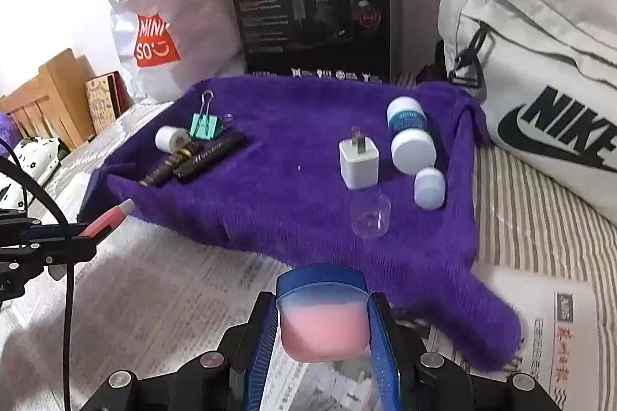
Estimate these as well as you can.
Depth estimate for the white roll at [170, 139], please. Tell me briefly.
285mm or so.
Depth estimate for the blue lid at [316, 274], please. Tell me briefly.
118mm or so.
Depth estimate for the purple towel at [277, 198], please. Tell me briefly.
242mm or so.
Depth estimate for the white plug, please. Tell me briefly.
225mm or so.
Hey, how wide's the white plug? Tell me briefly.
The white plug: about 29mm.
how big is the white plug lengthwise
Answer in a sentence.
My estimate is 47mm.
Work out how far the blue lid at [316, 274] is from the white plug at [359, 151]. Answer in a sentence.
I get 133mm.
